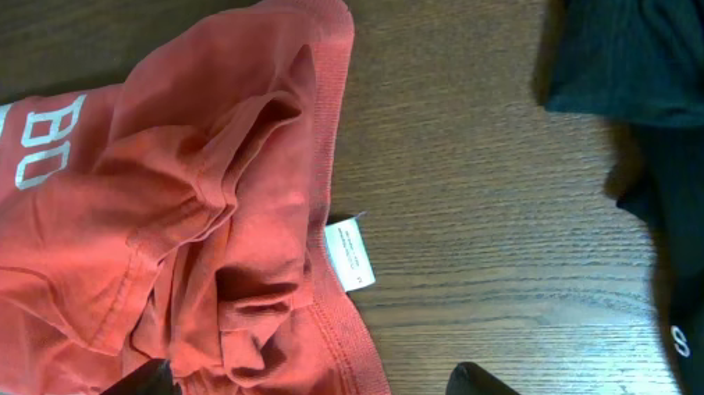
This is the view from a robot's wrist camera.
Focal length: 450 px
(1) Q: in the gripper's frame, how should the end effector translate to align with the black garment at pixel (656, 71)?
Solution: right by 0.116 m, then up by 0.054 m
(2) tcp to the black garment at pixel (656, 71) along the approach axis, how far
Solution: about 0.087 m
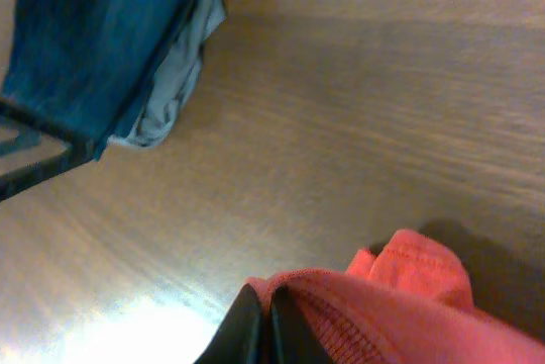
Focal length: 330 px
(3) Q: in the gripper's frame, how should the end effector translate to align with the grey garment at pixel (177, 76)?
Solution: left by 0.082 m, then up by 0.034 m
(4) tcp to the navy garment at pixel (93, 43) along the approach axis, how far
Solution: about 0.250 m
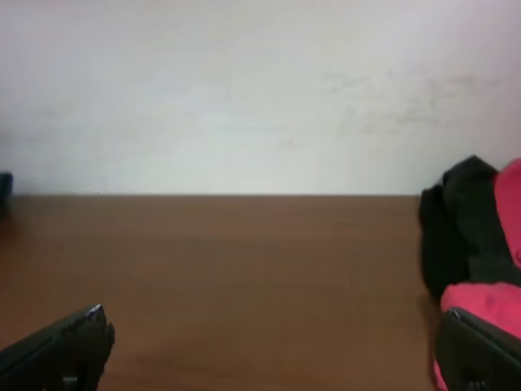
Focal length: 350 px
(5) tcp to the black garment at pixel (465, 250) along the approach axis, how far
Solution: about 0.287 m
